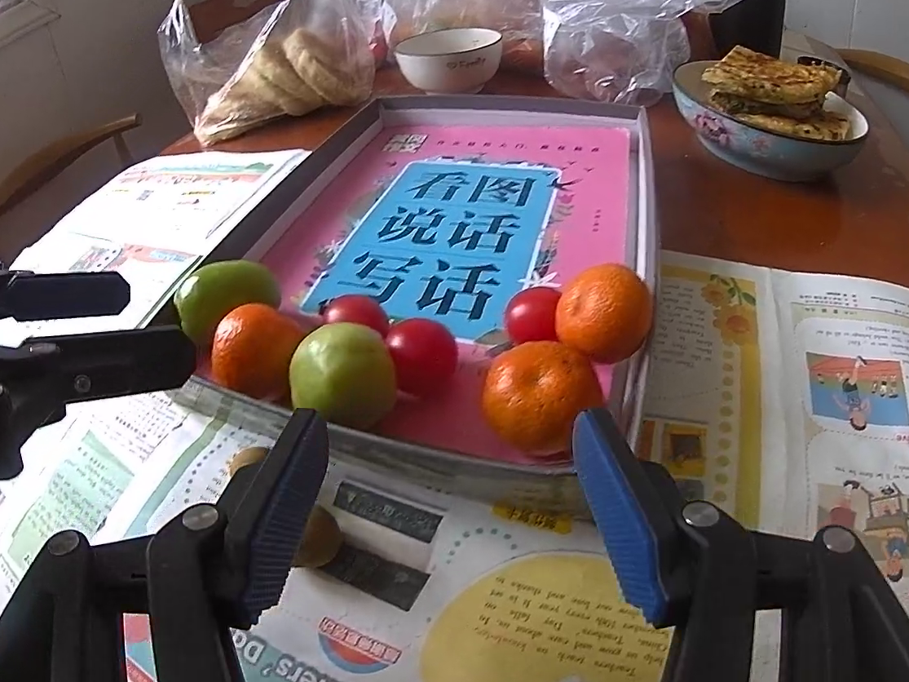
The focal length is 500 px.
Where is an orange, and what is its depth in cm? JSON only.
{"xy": [539, 387], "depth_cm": 16.2}
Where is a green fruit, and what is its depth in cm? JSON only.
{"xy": [339, 373], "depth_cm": 16.6}
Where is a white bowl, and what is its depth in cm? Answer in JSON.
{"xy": [443, 60], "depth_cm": 44.8}
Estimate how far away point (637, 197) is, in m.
0.31
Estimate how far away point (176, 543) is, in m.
0.07
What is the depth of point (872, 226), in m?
0.28
